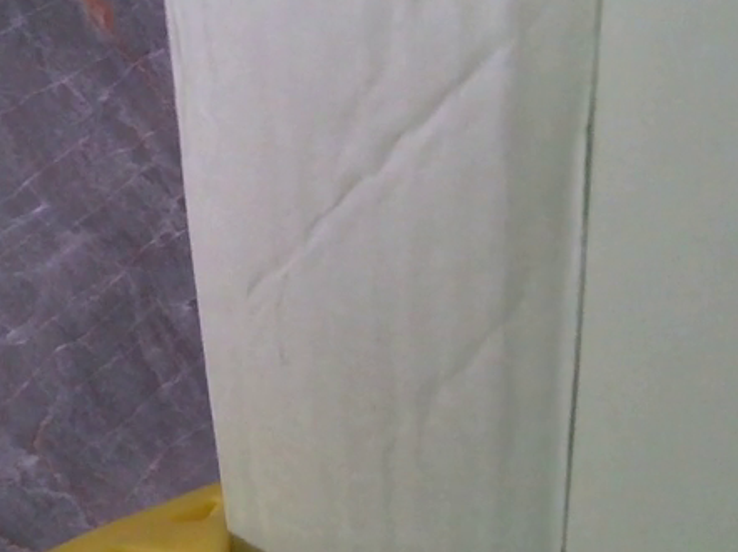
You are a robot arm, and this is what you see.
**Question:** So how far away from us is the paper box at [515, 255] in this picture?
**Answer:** Approximately 5.3 centimetres.

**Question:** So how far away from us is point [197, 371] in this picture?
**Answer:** Approximately 19.9 centimetres.

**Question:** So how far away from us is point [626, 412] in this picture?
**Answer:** Approximately 5.0 centimetres.

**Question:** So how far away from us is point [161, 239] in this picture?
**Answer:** Approximately 19.4 centimetres.

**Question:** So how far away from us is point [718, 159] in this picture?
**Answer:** Approximately 4.2 centimetres.

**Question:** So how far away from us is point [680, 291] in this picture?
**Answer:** Approximately 4.6 centimetres.

